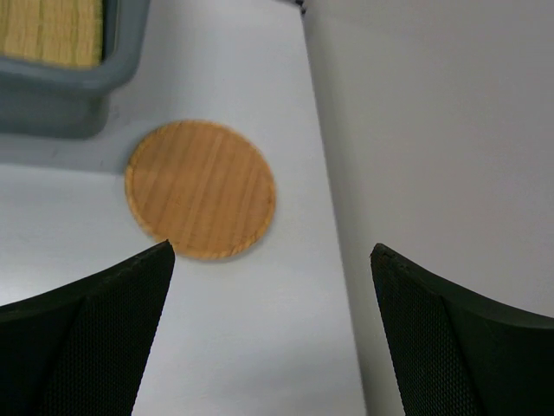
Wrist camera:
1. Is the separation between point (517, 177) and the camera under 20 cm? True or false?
False
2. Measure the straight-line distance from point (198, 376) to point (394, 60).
44.0 cm
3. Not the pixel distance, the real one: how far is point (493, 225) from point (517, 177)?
4.8 cm
